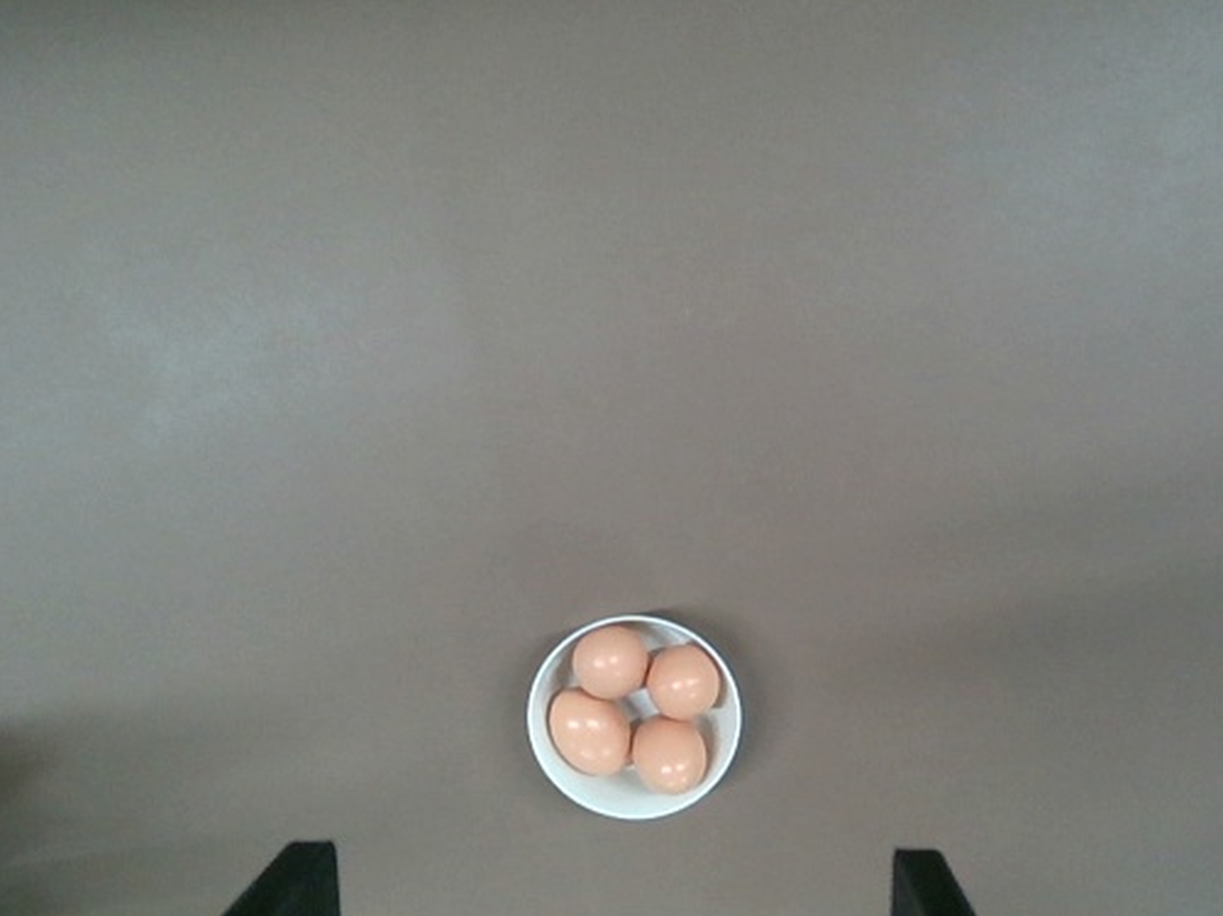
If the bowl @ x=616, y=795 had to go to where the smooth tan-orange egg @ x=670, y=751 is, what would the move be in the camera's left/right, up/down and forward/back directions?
Right 32 mm, up 31 mm, back 23 mm.
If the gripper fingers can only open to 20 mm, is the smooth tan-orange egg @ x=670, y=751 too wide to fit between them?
Yes.
